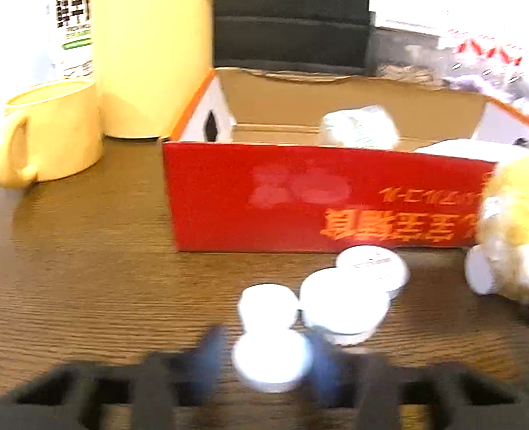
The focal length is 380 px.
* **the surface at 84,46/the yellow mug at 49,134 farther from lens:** the surface at 84,46
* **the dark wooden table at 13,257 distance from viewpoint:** 219mm
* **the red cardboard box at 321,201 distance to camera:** 208mm
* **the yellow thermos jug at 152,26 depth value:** 341mm
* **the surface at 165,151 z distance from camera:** 192mm
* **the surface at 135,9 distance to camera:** 329mm
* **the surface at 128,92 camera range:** 369mm
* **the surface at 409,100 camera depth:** 398mm
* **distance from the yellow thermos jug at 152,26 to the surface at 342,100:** 216mm
